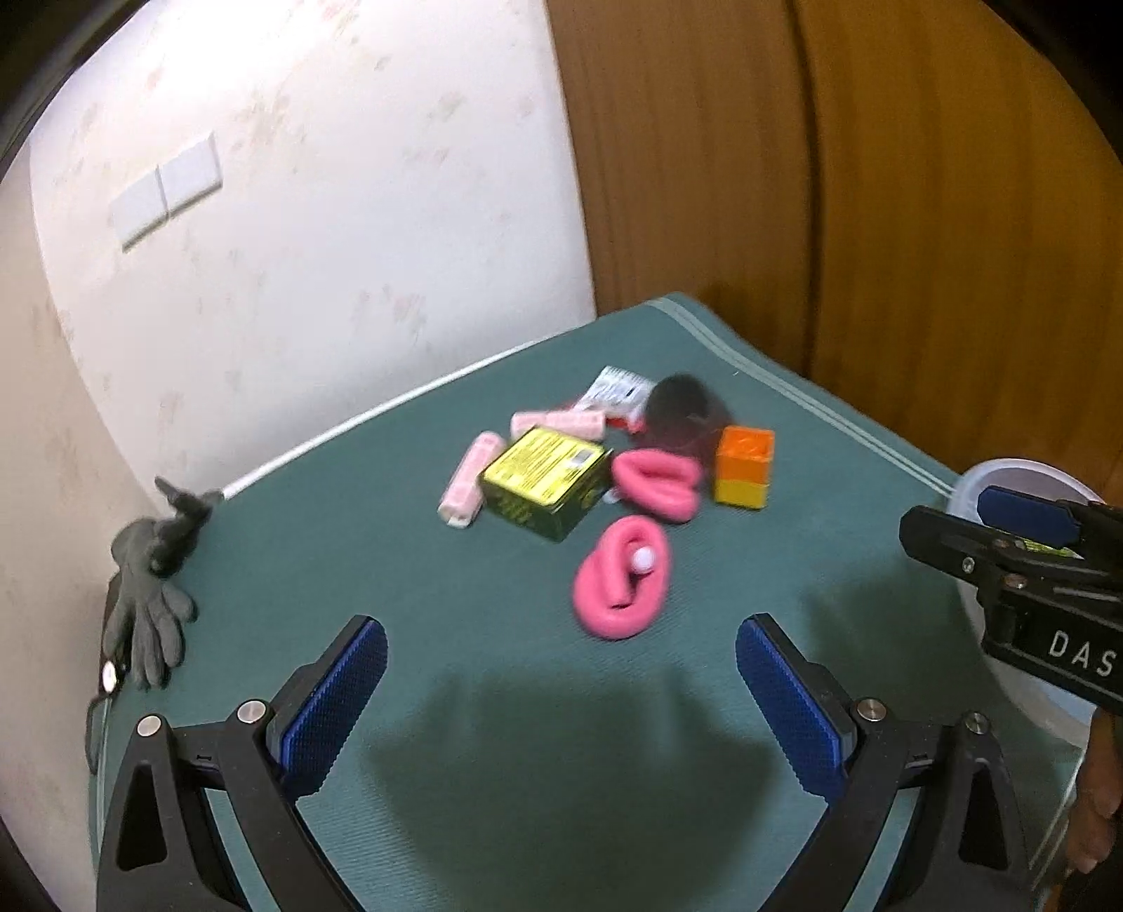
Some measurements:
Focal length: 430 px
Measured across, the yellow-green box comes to 7cm.
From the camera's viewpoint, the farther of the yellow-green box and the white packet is the white packet.
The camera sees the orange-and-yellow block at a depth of 23cm.
